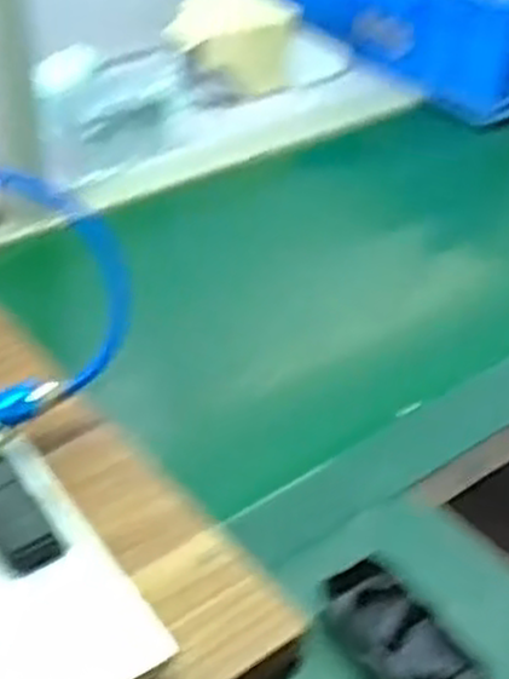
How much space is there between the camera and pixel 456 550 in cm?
62.3

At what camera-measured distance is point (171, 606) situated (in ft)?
1.741

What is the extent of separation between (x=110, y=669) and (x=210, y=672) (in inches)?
2.30

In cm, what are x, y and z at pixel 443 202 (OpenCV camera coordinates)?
(24.7, -17.6, 124.6)

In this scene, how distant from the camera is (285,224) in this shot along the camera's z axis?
1.297 metres

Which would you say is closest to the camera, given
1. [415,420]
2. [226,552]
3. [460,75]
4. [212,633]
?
[212,633]

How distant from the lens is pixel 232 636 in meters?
0.520

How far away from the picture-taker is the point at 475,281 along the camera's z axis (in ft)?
4.251

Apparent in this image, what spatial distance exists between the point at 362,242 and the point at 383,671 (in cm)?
84.1

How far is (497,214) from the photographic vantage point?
1.262m

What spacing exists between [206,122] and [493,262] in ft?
1.446

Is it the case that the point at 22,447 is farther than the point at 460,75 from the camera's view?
No

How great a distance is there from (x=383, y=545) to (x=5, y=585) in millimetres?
250

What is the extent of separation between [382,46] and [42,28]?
416mm

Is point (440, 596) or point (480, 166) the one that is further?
point (480, 166)

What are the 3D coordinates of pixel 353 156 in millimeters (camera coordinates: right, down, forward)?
(126, -228, 1212)

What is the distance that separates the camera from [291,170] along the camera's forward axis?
1233mm

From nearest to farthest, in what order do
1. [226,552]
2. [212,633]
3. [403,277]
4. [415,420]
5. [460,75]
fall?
[212,633] < [226,552] < [415,420] < [460,75] < [403,277]

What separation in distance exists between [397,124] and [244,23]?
216mm

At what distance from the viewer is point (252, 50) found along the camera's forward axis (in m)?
1.134

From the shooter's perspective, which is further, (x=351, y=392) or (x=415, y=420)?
(x=351, y=392)

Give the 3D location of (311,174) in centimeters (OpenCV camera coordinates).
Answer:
(7.4, -20.9, 123.6)

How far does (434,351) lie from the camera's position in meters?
1.344
